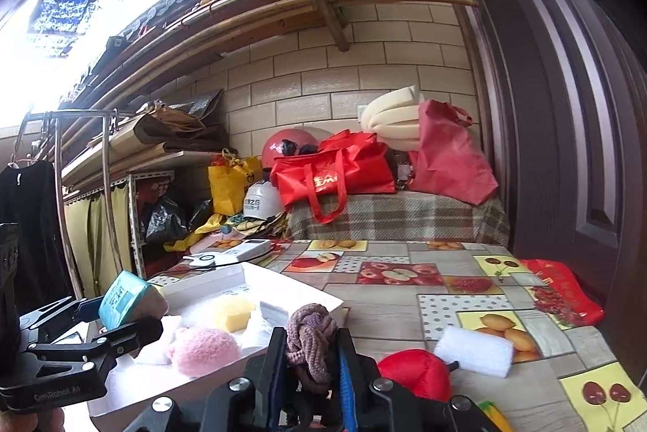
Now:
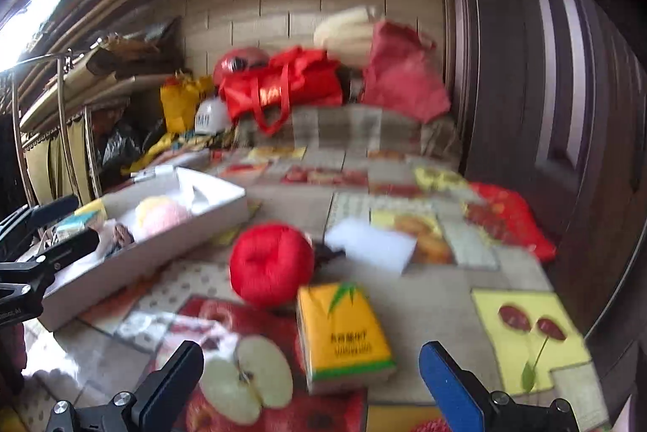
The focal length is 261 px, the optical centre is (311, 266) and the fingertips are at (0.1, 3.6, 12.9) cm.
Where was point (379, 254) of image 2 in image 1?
[485, 361]
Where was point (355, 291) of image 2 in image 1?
[490, 406]
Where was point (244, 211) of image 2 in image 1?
[339, 321]
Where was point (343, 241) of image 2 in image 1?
[453, 352]
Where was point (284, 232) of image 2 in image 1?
[428, 359]
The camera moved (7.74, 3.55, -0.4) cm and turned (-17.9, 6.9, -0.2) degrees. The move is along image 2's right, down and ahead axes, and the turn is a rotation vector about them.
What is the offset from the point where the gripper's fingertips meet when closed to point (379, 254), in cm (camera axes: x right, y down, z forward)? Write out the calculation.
Same point in image 1: (485, 361)
Lens distortion: too large to triangulate
Depth by eye ≈ 23.4 cm
Right of the camera ≈ 6.3 cm
Down from the camera ≈ -1.2 cm
From the fingertips = (right, down, depth) - fingertips = (6.3, -1.2, 23.4) - (0.1, 3.6, 12.9) = (6.2, -4.8, 10.5) cm
Would closing now pinch that exact spot? no
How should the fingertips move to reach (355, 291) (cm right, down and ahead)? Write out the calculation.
Same point in image 1: (490, 406)
Lens distortion: too large to triangulate
Depth by eye ≈ 16.9 cm
Right of the camera = (x - centre x) · depth / focal length = (355 - 311) · 16.9 / 261 = 2.8 cm
Down from the camera = (y - centre y) · depth / focal length = (291 - 266) · 16.9 / 261 = 1.6 cm
From the fingertips = (right, down, depth) - fingertips = (2.8, 1.6, 16.9) - (0.1, 3.6, 12.9) = (2.7, -2.0, 4.0) cm
Would closing now pinch that exact spot? no
